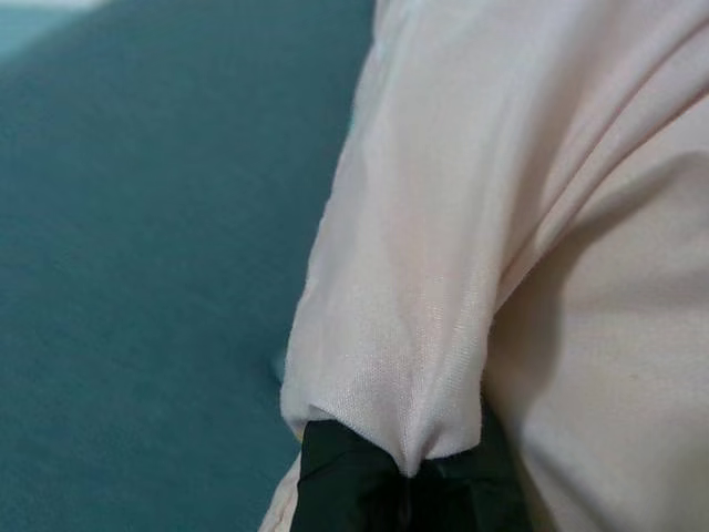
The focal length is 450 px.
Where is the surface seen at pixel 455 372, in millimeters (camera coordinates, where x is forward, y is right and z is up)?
(68, 15, -16)

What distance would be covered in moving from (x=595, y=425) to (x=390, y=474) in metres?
0.04

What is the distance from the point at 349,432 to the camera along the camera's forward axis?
2.75 inches

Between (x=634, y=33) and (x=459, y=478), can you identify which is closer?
(x=459, y=478)

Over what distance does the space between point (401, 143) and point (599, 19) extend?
1.82 inches

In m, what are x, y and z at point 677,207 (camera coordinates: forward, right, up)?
(0.079, 0.056, 0.010)

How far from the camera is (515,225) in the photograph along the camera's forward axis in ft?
0.27

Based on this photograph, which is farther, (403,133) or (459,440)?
(403,133)

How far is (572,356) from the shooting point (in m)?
0.08

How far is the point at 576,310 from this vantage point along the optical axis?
83 mm

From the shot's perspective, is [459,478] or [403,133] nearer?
[459,478]

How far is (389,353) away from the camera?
0.233 ft

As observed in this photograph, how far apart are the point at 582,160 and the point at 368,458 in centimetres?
6.5

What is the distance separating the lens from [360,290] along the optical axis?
0.08 meters

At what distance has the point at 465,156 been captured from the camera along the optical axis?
0.09 meters

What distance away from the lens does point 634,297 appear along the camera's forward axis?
0.08 meters

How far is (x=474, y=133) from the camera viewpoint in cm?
9.2

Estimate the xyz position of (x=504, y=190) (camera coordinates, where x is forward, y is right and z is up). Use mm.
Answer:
(82, 26, 13)

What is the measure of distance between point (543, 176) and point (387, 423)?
0.05 meters

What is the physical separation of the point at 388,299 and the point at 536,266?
3.0 cm

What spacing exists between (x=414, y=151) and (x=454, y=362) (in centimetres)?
5.3
